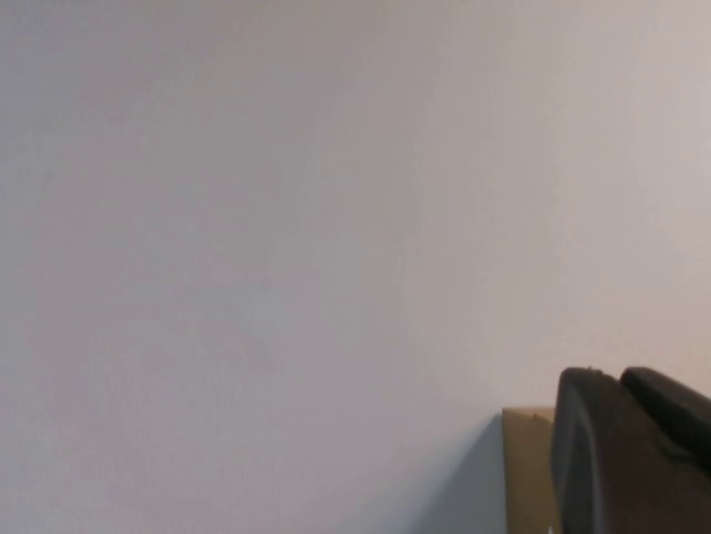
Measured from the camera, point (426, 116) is 367 mm away.
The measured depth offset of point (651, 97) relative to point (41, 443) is 51 mm.
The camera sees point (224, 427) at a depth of 340 mm.
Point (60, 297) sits 340 mm from the camera.
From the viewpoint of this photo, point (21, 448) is 331 mm away.
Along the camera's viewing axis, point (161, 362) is 341 mm out.
